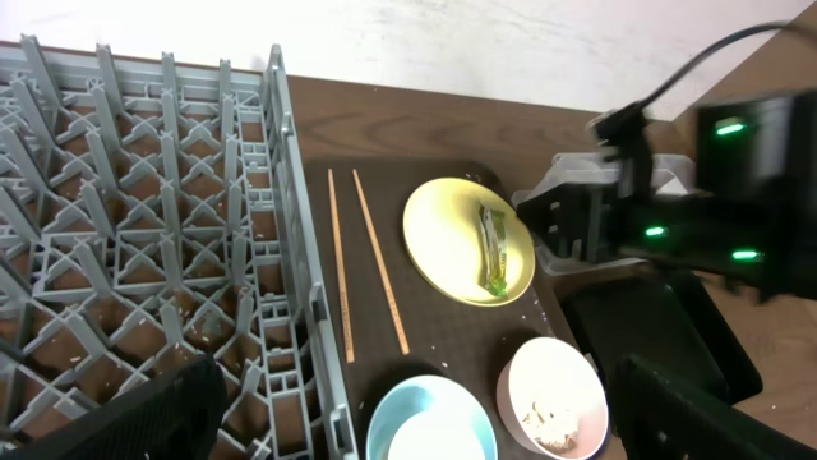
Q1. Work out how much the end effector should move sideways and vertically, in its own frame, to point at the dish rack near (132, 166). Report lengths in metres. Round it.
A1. left: 0.28 m, down: 0.05 m

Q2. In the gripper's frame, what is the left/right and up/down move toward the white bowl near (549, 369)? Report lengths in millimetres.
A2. right: 154 mm, down: 270 mm

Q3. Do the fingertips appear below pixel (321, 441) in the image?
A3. nope

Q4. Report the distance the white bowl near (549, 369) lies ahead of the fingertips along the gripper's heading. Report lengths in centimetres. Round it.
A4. 27 cm

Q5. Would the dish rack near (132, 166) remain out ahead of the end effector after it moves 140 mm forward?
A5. yep

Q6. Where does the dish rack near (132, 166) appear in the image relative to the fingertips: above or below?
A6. above

